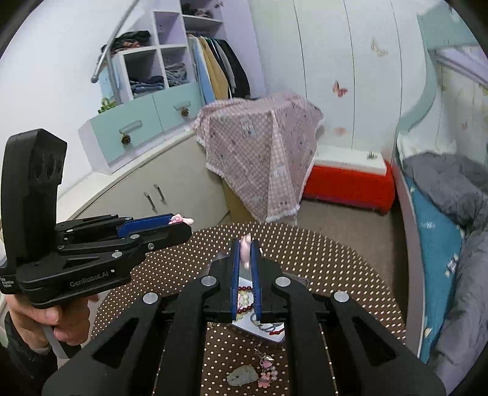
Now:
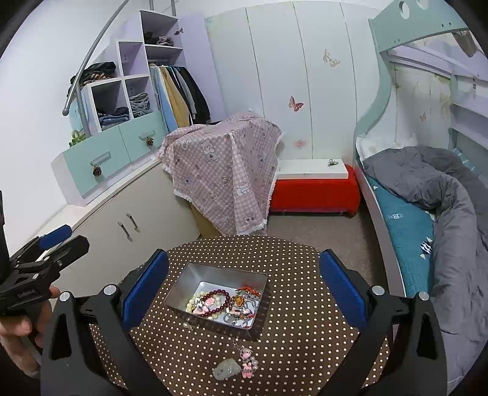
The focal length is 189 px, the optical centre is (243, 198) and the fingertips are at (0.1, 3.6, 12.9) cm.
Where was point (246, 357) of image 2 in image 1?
[266, 366]
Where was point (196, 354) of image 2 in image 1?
[212, 354]
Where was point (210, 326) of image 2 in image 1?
[232, 327]
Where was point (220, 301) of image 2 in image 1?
[247, 299]
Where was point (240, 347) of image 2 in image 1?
[261, 354]
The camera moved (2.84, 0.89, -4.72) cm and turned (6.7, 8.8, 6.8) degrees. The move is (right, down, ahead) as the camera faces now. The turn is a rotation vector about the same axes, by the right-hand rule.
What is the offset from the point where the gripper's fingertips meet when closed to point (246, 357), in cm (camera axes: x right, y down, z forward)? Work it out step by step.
In image 1: (266, 366)
Lens distortion: too large to triangulate
Depth ≈ 19.6 cm
Right of the camera ≈ 0.4 cm
Down from the camera ≈ 22.6 cm
From the fingertips = (right, down, depth) − fingertips = (0.4, 22.6, 19.6) − (0.1, 3.6, 12.9) = (0.3, 19.0, 6.7) cm
Between the fingers? no
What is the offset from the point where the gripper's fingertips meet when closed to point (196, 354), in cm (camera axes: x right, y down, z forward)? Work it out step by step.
In image 1: (212, 354)
Lens distortion: large, but it has little effect on this depth
Without the rotation = (212, 354) rotated by (-6.7, -8.8, -6.8) degrees = (199, 407)
Disparity in y = 407 − 354 = 53 px
Pixels from centre = 407 − 198 = 209 px
Depth = (focal length × move down − pixels from centre × move ahead) / disparity = (189 × 0.89 − 209 × (-4.72)) / 53 = (168.21 − (-986.48)) / 53 = 1154.69 / 53 = 21.8 cm
Right of the camera ≈ -7.5 cm
Down from the camera ≈ 25.0 cm
From the fingertips = (right, down, depth) − fingertips = (-7.5, 25.0, 21.8) − (0.1, 3.6, 12.9) = (-7.6, 21.4, 8.9) cm
Between the fingers? no
